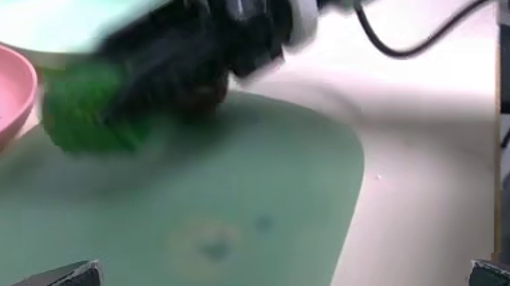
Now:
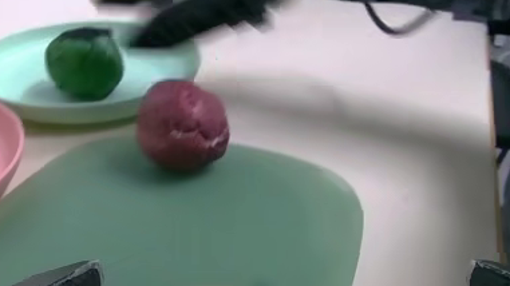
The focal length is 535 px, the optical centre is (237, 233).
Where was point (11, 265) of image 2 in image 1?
[26, 198]
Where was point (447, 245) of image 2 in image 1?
[446, 189]
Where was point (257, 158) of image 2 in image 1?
[264, 105]
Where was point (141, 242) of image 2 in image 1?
[150, 180]
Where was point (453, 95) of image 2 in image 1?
[461, 50]
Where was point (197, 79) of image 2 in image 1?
hidden
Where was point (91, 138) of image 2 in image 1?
hidden
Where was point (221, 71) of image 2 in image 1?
hidden
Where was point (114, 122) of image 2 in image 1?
hidden
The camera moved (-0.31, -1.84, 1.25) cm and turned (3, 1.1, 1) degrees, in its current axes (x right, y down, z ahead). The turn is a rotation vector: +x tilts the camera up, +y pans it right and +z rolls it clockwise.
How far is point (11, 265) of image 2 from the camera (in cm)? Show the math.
Same point in image 1: (26, 198)
Lens distortion: small
With the camera's turn undone = (26, 198) rotated by (-3, -1.1, -1) degrees = (14, 230)
Parallax in y = 230 - 265 = -35 px
Pixels from centre = 230 - 233 = -3 px
Depth = (focal length · move down - pixels from centre · move ahead) / parallax = (535 · (-1.84) - (-3) · 1.25) / (-35) = (-984.4 - (-3.75)) / (-35) = -980.65 / (-35) = 28.0 cm
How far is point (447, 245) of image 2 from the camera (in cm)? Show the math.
Same point in image 1: (446, 189)
Lens distortion: small
With the camera's turn undone = (446, 189) rotated by (-3, -1.1, -1) degrees = (433, 214)
Parallax in y = 214 - 245 = -31 px
Pixels from centre = 214 - 233 = -19 px
Depth = (focal length · move down - pixels from centre · move ahead) / parallax = (535 · (-1.84) - (-19) · 1.25) / (-31) = (-984.4 - (-23.75)) / (-31) = -960.65 / (-31) = 31.0 cm
